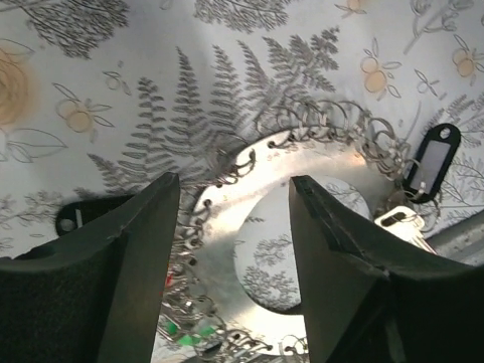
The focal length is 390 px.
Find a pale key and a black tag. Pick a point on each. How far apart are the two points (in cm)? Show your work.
Pale key: pixel (402, 222), depth ≈ 22.3 cm
Black tag: pixel (431, 162), depth ≈ 21.9 cm
Difference in the image plane ≈ 3.8 cm
Depth difference = 22.3 − 21.9 = 0.4 cm
Straight-line distance = √(difference in the image plane² + depth difference²) = √(3.8² + 0.4²) = 3.8 cm
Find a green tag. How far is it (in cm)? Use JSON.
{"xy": [187, 339], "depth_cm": 22.0}
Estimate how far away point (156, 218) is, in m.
0.115
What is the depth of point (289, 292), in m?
0.231
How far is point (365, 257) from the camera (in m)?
0.075
